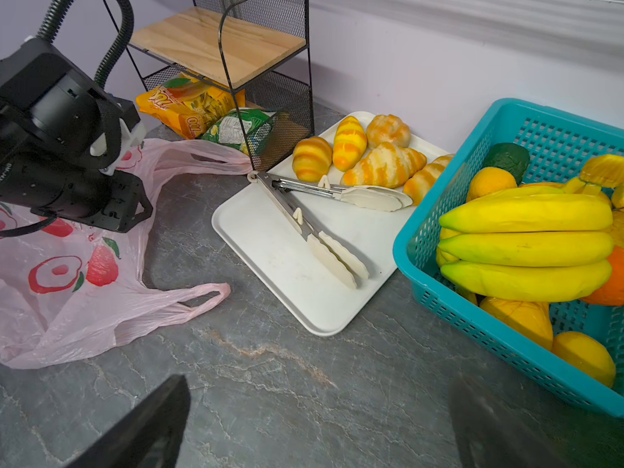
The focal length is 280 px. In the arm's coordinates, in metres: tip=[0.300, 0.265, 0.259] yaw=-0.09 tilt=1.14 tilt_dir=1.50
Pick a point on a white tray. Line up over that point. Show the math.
White tray: pixel (280, 266)
Going straight down, the gripper lands at: (328, 442)
Offset right in the image ≈ -0.061 m
Offset up in the image ≈ 0.192 m
Image right, in the arm's axes = (cos(yaw), sin(yaw)) = (cos(-0.09), sin(-0.09)) = (0.996, -0.090)
Image up, in the arm's axes = (-sin(yaw), cos(yaw)) = (0.090, 0.996)
Move = offset right × image right + offset up × image up = -0.061 × (0.996, -0.090) + 0.192 × (0.090, 0.996) = (-0.043, 0.197) m
Goal = tip + move = (0.300, 0.265) + (-0.043, 0.197) = (0.257, 0.462) m
Length of the move = √((-0.043)² + 0.197²) = 0.202 m
Lined up before moving (within 0.02 m)? 0.202 ≥ 0.02, so no
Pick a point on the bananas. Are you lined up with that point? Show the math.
Bananas: pixel (531, 248)
Going straight down, the gripper lands at: (328, 442)
Offset right in the image ≈ 0.203 m
Offset up in the image ≈ 0.134 m
Image right, in the arm's axes = (cos(yaw), sin(yaw)) = (cos(-0.09), sin(-0.09)) = (0.996, -0.090)
Image up, in the arm's axes = (-sin(yaw), cos(yaw)) = (0.090, 0.996)
Move = offset right × image right + offset up × image up = 0.203 × (0.996, -0.090) + 0.134 × (0.090, 0.996) = (0.214, 0.115) m
Goal = tip + move = (0.300, 0.265) + (0.214, 0.115) = (0.514, 0.380) m
Length of the move = √(0.214² + 0.115²) = 0.243 m
Lined up (within 0.02 m)? 0.243 ≥ 0.02, so no
